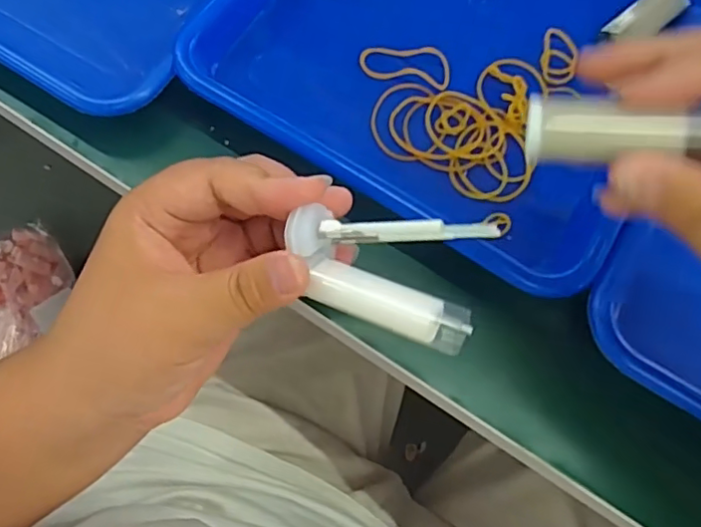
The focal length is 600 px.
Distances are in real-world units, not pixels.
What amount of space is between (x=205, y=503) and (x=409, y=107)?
284 mm

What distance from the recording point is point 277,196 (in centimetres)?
22.2

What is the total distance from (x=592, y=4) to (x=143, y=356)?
13.10 inches

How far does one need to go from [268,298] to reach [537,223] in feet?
0.542

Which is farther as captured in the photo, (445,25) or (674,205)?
(445,25)

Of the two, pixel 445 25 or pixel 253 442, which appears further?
pixel 253 442

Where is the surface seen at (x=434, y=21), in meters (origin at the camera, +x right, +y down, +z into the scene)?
(0.051, -0.147, 0.360)

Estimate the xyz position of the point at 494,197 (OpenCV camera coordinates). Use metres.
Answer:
(0.077, -0.036, 0.326)

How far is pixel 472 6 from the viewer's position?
369 mm

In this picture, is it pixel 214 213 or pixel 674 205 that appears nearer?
pixel 674 205

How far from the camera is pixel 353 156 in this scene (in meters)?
0.328

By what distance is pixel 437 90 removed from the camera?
1.119 ft

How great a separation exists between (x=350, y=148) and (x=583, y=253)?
0.131m

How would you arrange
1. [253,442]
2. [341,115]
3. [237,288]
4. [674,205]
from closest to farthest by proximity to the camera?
[674,205] < [237,288] < [341,115] < [253,442]

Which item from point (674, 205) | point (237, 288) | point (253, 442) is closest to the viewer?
point (674, 205)

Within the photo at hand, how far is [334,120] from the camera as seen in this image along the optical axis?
13.01 inches

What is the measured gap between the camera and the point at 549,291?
30.4 cm

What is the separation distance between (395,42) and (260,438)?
0.991 feet

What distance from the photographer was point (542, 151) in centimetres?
21.2

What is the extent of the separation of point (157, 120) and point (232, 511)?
25.2cm

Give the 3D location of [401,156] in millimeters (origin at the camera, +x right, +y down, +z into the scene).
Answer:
(28, -59, 330)

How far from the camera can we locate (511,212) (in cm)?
32.5

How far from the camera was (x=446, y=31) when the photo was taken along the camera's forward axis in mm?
358
